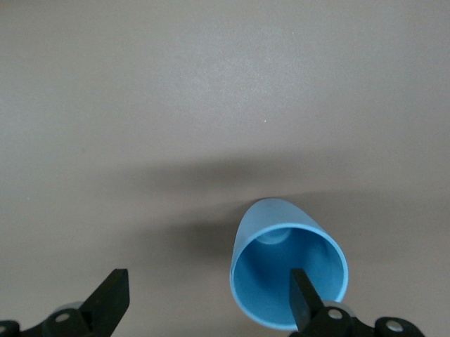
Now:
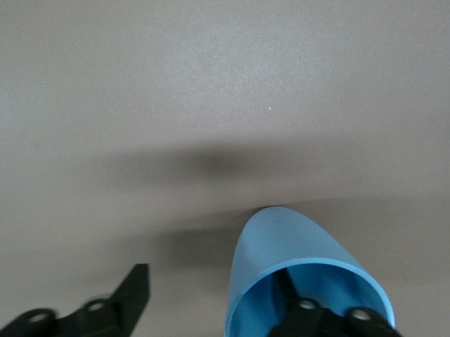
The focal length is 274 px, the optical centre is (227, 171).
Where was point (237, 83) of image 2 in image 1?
[239, 102]
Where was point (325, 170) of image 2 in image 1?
[309, 169]
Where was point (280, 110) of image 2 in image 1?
[273, 122]
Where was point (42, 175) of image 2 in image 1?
[85, 173]
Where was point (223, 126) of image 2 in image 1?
[229, 134]
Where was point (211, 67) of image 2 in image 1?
[220, 89]
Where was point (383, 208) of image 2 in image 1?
[357, 200]
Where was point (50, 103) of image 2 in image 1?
[94, 117]
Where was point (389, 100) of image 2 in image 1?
[359, 114]
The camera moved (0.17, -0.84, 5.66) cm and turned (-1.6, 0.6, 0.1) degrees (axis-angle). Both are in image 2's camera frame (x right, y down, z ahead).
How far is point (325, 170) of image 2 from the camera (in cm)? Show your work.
In image 1: (309, 169)
Lens distortion: small
With the camera's turn undone = (309, 169) rotated by (1.6, -0.6, -0.1) degrees = (306, 161)
Parallax in x = 306 - 325 = -19 px
Pixels from centre = 306 - 227 = 79 px
Depth = (focal length · move right - pixels from centre · move ahead) / parallax = (274 · 0.17 - 79 · 5.66) / (-19) = (46.58 - 447.14) / (-19) = -400.56 / (-19) = 21.1 cm
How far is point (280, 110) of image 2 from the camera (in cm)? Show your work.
In image 1: (273, 122)
Lens distortion: small
With the camera's turn undone = (273, 122) rotated by (1.6, -0.6, -0.1) degrees = (270, 114)
Parallax in x = 270 - 280 = -10 px
Pixels from centre = 270 - 227 = 43 px
Depth = (focal length · move right - pixels from centre · move ahead) / parallax = (274 · 0.17 - 43 · 5.66) / (-10) = (46.58 - 243.38) / (-10) = -196.8 / (-10) = 19.7 cm
